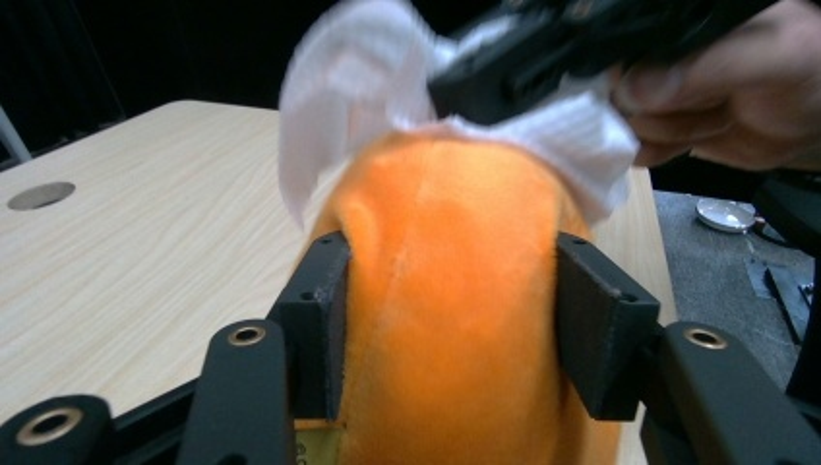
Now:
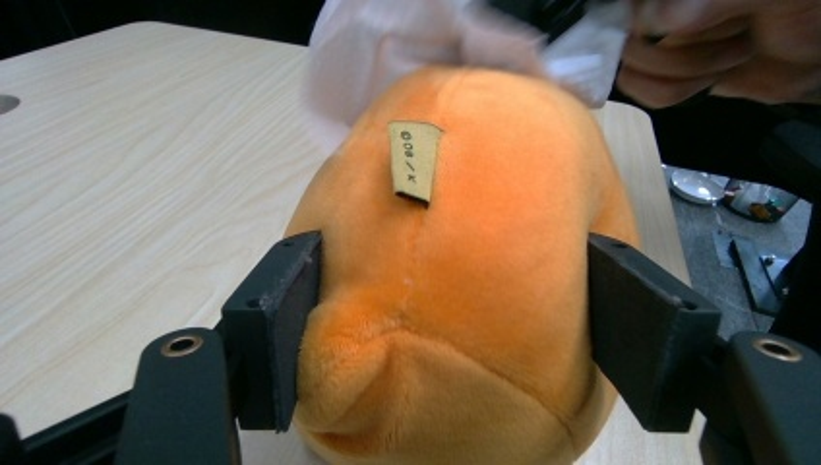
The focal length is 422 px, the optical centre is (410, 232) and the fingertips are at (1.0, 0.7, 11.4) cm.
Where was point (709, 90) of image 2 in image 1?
[690, 151]
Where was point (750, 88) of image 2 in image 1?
[729, 154]
